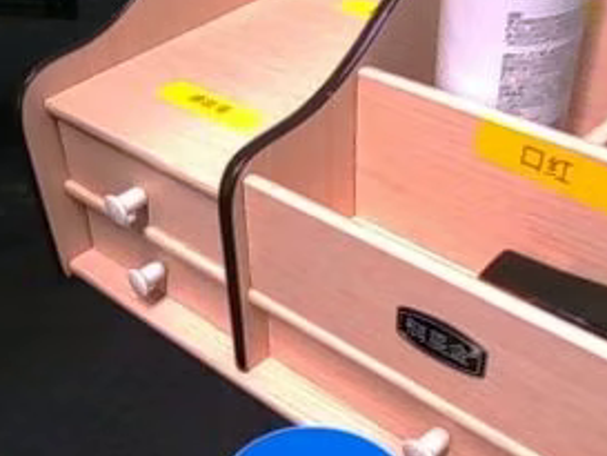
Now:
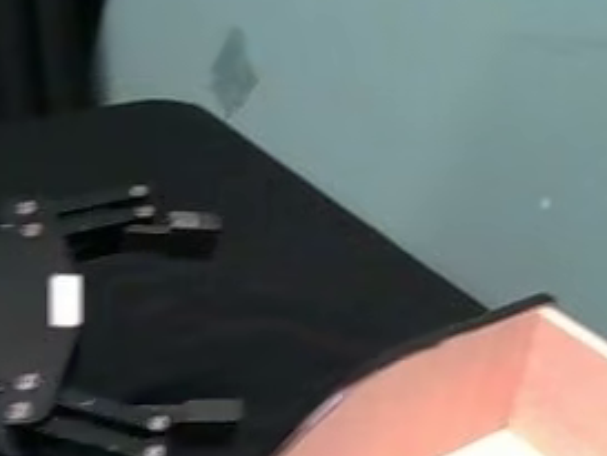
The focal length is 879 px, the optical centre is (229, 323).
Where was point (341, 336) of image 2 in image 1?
hidden
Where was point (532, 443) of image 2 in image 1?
out of view
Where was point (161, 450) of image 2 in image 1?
out of view
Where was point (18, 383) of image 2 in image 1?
out of view
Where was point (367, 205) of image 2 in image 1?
out of view
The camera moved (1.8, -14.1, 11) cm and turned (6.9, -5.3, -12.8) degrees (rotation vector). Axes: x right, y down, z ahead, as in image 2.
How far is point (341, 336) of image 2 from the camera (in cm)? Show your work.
Match in image 1: hidden, so can't triangulate
Estimated depth ≈ 51.2 cm
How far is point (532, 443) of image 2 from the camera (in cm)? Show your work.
Match in image 1: out of view, so can't triangulate
Estimated depth ≈ 31.2 cm
